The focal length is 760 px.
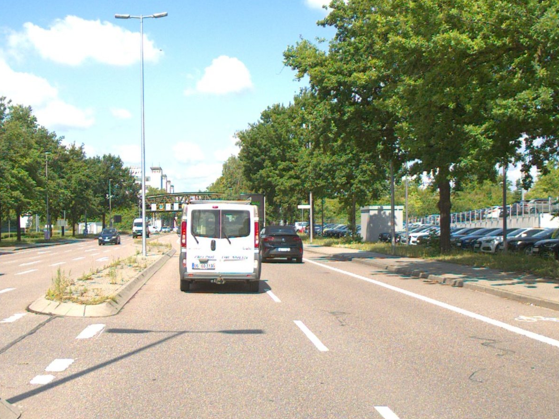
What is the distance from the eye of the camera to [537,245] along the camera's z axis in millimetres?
31017

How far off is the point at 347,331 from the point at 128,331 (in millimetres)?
3184

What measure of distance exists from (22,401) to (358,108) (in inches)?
1002

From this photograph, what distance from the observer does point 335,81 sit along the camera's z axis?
30.7 metres

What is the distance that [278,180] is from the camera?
225ft

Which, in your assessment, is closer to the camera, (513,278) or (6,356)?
(6,356)

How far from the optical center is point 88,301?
1289 cm

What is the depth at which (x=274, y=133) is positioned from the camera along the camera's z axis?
2739 inches

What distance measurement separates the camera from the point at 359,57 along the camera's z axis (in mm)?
30443

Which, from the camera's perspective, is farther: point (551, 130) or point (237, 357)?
point (551, 130)

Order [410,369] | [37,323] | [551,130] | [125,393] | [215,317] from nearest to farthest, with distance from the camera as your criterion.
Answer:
[125,393], [410,369], [37,323], [215,317], [551,130]

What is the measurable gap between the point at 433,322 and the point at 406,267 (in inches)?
569

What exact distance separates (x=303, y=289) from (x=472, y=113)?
32.7 ft

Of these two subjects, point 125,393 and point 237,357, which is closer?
point 125,393

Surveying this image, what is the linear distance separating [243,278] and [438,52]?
8.21 m

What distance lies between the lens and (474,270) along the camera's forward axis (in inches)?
936

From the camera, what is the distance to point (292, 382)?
7.57 m

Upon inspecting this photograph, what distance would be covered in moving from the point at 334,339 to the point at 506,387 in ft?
10.7

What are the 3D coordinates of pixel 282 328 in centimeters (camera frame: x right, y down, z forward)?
(4, 170, 1150)

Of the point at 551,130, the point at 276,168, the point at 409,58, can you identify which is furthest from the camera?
the point at 276,168

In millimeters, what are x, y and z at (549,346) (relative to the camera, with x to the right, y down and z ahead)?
(3551, 1722, 10313)

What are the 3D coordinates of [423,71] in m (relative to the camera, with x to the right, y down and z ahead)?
(4.30, -3.92, 23.35)

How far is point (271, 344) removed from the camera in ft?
32.4
